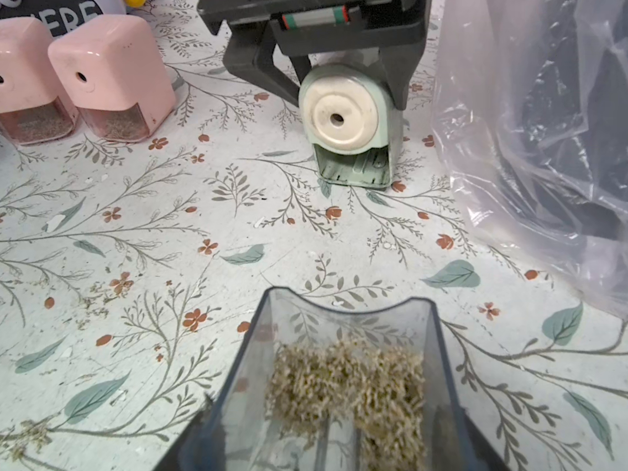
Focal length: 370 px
The pencil sharpener at (108, 65) — how wide is it in reality in millimeters? Leave out the unit.
78

How far off is the pencil sharpener at (108, 65) from whoever took this picture in millimeters? Leave out the unit.
282

